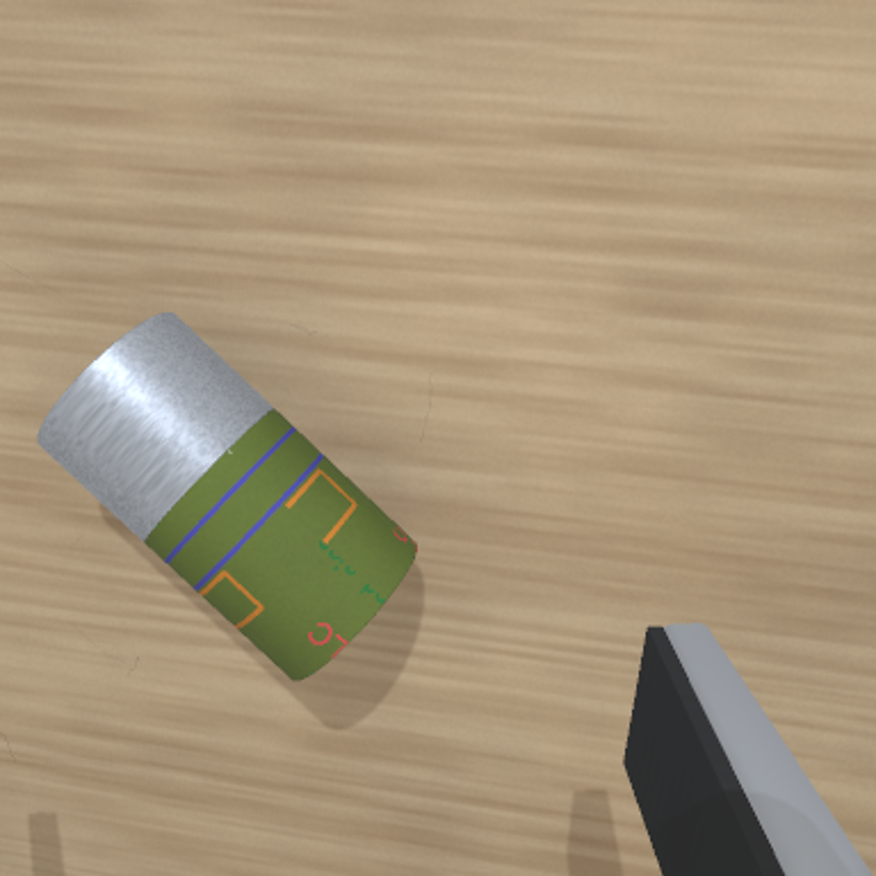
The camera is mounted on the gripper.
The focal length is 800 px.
**Alignment to point <521, 55>, two components please: lateral and vertical. Roughly is fine.**
Right by 51 mm, up by 58 mm.

**To get the tool pointing straight at point <785, 313>, which way do I go and by how much? Roughly is fine.**
Right by 98 mm, up by 18 mm.

**How far in the gripper's pointing direction does the battery lie beyond the fingertips? Roughly is fine.**
About 49 mm.

**Work out how far the gripper fingertips are from point <158, 464>. Roughly is fine.**
About 51 mm.

